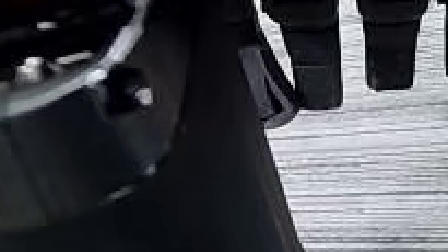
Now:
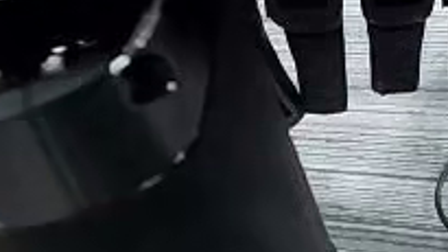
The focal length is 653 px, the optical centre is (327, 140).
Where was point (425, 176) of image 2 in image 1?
out of view
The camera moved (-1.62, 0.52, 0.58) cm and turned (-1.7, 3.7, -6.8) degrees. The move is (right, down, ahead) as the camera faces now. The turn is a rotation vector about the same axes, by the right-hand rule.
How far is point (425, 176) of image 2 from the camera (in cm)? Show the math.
In image 1: out of view, so can't triangulate
Estimated depth ≈ 61.3 cm
